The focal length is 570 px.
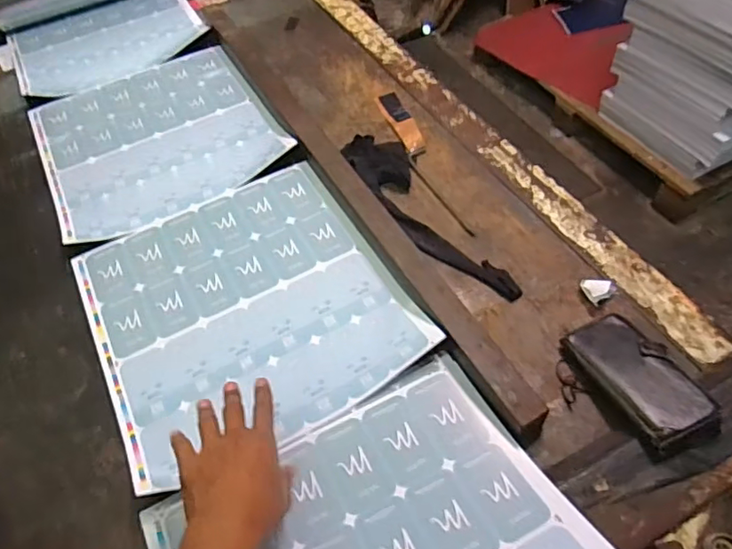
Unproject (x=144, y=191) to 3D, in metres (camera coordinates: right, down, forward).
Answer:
(-0.336, -0.126, 0.859)

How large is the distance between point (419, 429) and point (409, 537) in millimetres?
110

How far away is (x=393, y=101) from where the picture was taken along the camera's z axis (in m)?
0.949

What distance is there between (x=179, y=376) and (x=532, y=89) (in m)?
1.881

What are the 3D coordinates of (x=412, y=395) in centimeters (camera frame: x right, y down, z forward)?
(5.1, 13.3, 62.2)

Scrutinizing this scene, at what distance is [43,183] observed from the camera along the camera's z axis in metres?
0.883

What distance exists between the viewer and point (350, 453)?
23.14 inches

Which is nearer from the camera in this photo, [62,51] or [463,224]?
[463,224]

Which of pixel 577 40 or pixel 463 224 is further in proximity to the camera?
pixel 577 40

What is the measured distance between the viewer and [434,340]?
0.628 meters

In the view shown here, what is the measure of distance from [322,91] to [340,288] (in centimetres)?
43.2

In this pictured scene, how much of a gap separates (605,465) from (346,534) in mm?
256

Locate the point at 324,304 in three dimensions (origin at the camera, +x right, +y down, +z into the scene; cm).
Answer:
(-5.1, 3.7, 70.5)

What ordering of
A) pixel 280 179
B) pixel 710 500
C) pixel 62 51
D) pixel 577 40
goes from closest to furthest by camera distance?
pixel 710 500
pixel 280 179
pixel 62 51
pixel 577 40

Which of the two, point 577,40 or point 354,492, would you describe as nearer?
point 354,492

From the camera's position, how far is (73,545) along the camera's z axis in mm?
567

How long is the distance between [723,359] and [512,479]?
0.927 feet

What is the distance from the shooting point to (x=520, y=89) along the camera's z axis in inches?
85.45

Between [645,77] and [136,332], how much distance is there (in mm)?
1677

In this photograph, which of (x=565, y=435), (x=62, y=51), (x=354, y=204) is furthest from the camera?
(x=62, y=51)

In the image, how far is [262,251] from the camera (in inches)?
30.28

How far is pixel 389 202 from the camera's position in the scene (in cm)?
78.9

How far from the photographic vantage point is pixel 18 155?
935 millimetres
